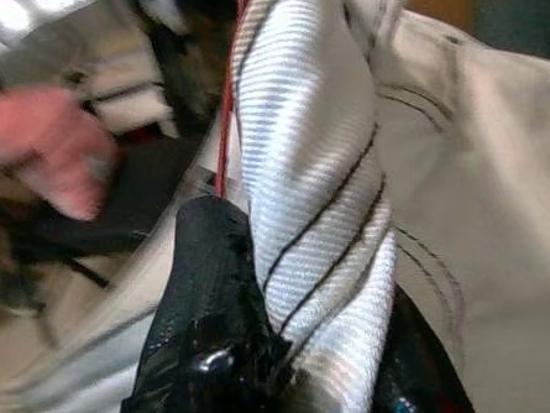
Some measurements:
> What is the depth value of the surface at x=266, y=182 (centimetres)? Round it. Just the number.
6
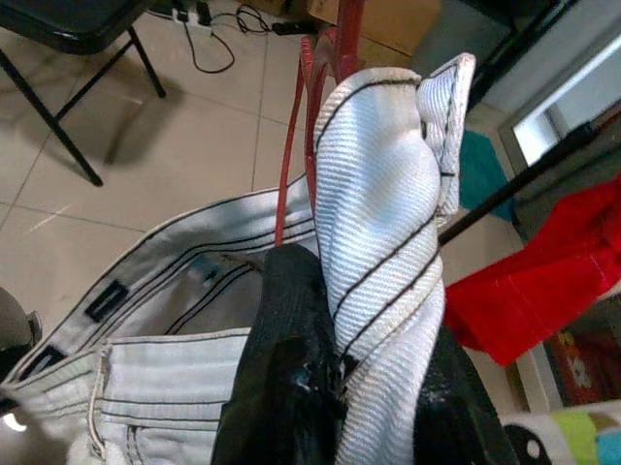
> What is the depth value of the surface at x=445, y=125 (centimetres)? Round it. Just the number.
7
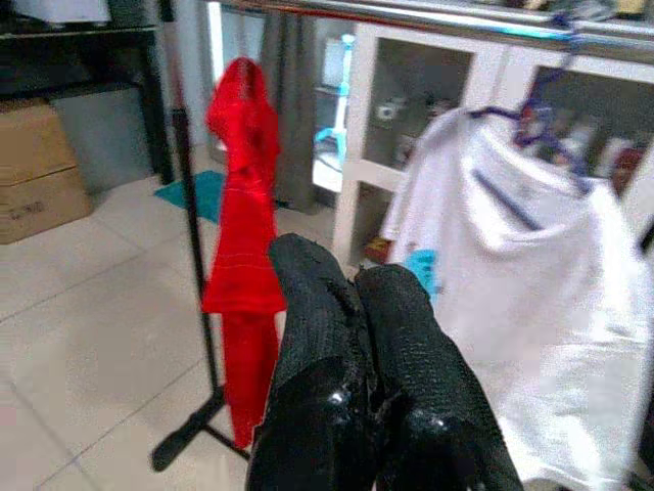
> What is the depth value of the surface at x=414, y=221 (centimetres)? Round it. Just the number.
57
